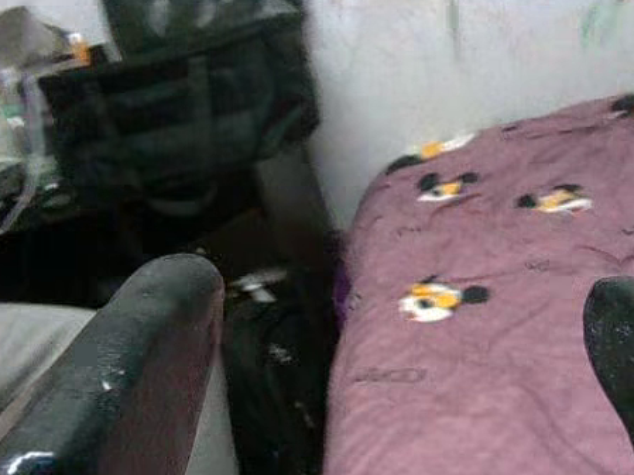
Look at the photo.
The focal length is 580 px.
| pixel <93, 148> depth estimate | 107 centimetres |
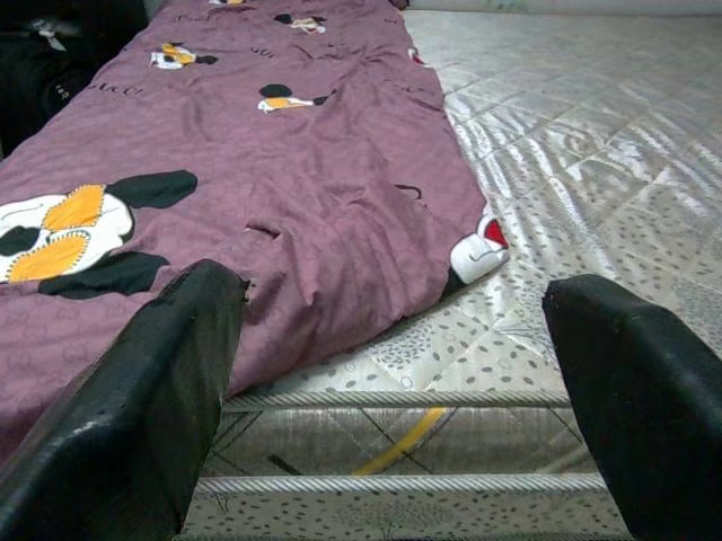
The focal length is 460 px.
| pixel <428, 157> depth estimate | 61 centimetres |
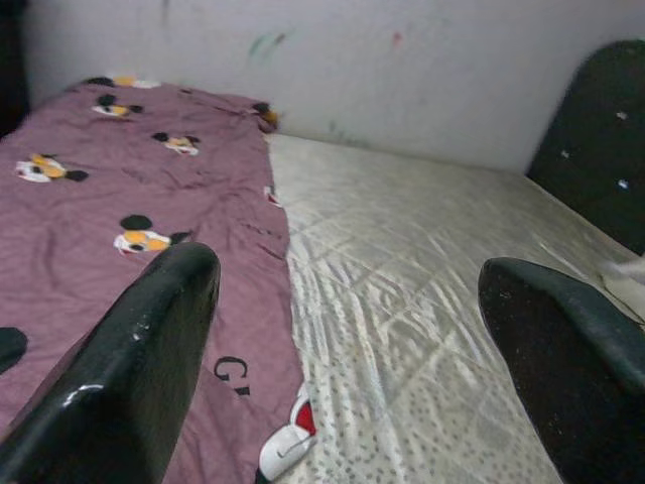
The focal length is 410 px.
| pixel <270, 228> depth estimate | 88 centimetres |
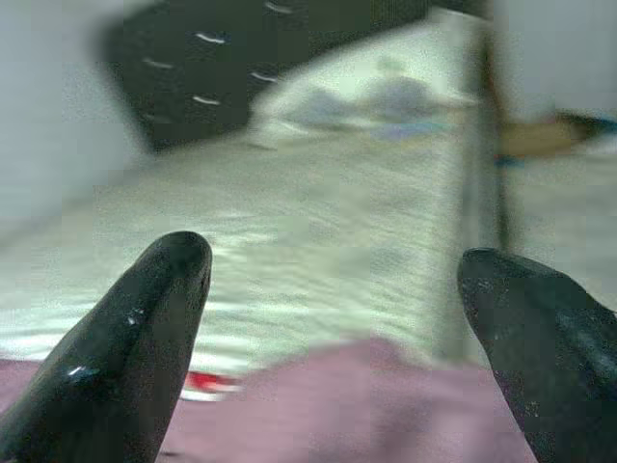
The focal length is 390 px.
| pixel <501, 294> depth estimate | 8 centimetres |
